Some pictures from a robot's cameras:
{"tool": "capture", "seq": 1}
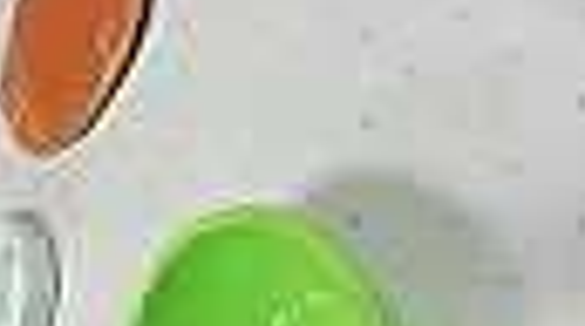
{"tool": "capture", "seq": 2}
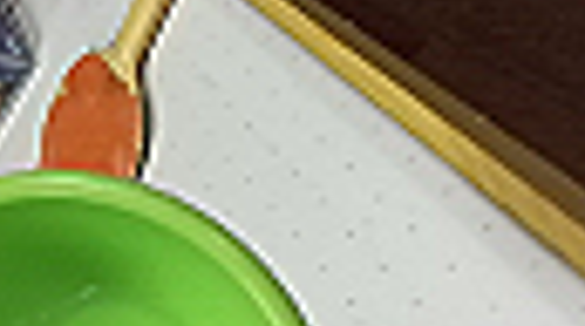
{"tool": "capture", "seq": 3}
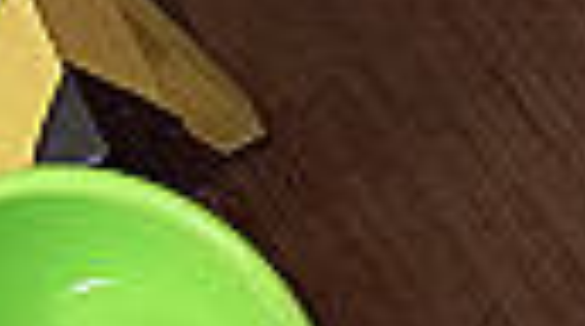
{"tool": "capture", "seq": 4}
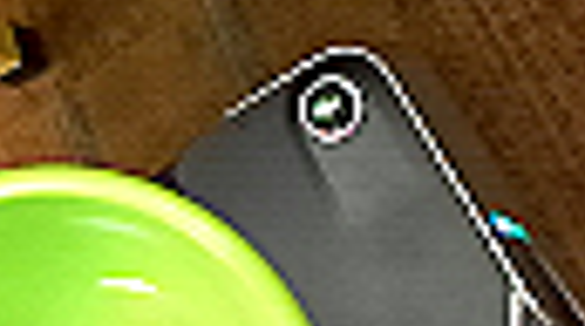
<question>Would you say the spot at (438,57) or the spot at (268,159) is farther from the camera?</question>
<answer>The spot at (438,57).</answer>
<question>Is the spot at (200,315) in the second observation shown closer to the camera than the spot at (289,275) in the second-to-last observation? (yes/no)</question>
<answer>Yes.</answer>
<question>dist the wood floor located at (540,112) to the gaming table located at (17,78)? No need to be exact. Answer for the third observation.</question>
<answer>Around 33 inches.</answer>
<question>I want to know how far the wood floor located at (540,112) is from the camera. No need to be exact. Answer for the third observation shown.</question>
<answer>Around 38 inches.</answer>
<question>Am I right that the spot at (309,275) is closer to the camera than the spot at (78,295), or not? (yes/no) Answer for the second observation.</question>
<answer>No.</answer>
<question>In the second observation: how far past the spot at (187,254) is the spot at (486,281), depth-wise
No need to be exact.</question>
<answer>Around 5 inches.</answer>
